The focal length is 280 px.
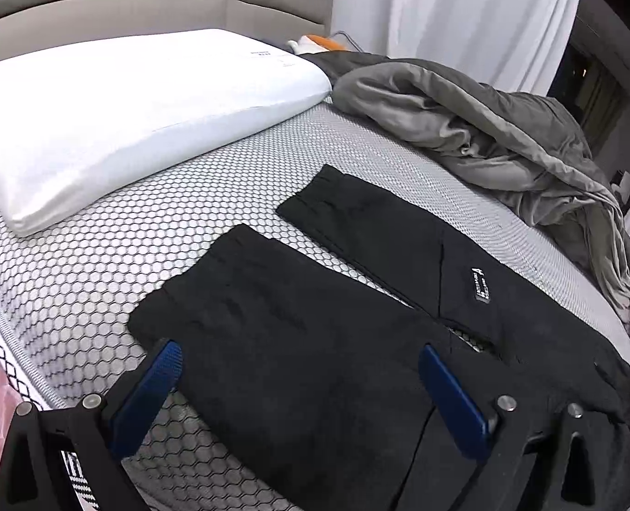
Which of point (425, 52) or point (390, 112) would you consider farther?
point (425, 52)

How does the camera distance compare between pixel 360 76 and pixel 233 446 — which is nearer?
pixel 233 446

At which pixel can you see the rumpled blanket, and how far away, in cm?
(513,145), 58.8 cm

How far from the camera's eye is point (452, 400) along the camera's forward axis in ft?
0.270

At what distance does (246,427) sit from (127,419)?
0.129 m

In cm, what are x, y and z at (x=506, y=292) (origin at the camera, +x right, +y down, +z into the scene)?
(30.6, 5.5, 37.9)

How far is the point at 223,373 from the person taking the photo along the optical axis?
19.0 cm

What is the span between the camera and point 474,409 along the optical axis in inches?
2.69

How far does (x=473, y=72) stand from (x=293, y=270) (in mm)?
2301

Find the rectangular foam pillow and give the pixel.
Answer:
(122, 108)

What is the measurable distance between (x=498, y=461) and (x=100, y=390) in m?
0.223

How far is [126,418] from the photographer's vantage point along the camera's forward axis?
2.39 inches

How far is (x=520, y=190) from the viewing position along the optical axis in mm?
610

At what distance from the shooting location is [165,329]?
19.5cm

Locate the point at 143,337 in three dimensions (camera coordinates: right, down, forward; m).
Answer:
(-0.130, 0.062, 0.183)

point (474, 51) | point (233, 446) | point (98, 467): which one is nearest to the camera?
point (98, 467)

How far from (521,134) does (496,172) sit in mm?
133

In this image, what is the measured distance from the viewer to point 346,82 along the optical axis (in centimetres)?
72.8

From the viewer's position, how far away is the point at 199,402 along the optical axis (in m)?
0.171
